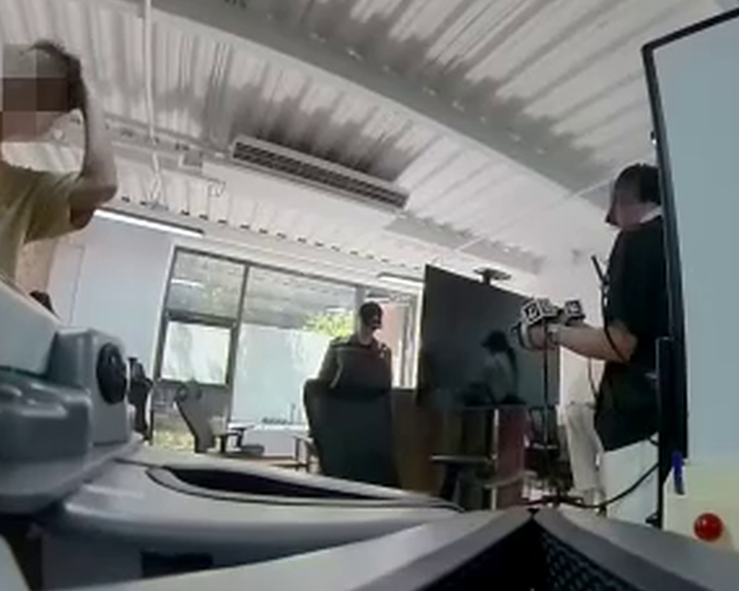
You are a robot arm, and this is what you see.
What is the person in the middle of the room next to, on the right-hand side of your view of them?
The person is next to a large dark screen.
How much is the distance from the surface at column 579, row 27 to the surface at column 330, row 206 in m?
2.4
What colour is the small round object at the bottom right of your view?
Red
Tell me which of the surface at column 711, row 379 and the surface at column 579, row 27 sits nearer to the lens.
surface at column 711, row 379
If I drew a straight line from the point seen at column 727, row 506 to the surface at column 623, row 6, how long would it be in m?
2.3
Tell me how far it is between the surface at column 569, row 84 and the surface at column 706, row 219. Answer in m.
2.2
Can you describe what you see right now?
I see a bright office or workshop with a corrugated ceiling, a few people, office chairs, a large dark screen and large windows, with grey equipment close in front of me.
